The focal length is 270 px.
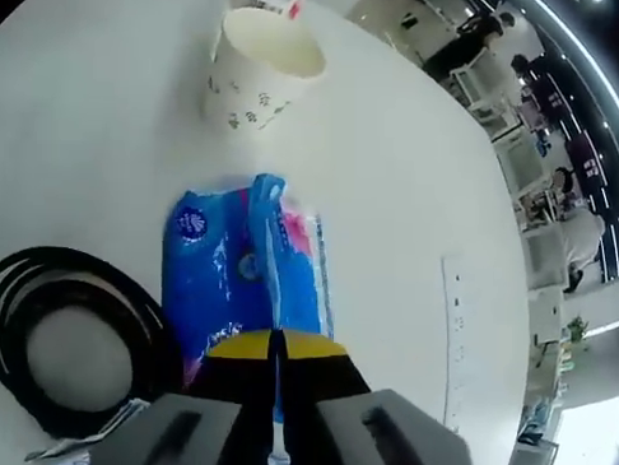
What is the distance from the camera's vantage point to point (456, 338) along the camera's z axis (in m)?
0.29

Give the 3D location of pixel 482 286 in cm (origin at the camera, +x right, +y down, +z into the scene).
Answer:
(28.8, 9.2, 37.5)

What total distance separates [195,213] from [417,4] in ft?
18.42

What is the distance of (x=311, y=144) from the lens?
0.23m

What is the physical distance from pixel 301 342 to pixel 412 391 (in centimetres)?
20.6

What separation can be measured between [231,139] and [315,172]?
0.251 ft

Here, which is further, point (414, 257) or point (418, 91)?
point (418, 91)

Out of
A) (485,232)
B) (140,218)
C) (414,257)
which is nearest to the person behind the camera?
(140,218)

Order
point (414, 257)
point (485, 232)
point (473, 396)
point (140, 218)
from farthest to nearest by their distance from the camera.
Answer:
point (485, 232) > point (473, 396) > point (414, 257) > point (140, 218)

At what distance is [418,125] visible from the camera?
15.14 inches

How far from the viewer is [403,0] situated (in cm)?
337.0

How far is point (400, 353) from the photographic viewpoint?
0.752 feet

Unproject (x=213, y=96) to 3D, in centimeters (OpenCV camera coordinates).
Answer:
(-6.4, -9.3, 15.7)

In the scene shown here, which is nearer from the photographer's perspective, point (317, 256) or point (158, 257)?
point (158, 257)

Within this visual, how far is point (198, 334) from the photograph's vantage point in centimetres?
12.9

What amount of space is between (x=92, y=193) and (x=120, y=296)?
0.07 m

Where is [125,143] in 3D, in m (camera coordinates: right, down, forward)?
(-0.120, -0.058, 0.140)

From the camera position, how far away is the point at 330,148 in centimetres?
24.6

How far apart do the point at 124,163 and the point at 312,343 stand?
15.2 cm

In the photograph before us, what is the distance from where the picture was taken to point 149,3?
0.17 metres

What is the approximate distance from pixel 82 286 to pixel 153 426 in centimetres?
10.2

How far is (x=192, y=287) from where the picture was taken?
0.444 ft

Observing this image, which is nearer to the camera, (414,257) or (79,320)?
(79,320)
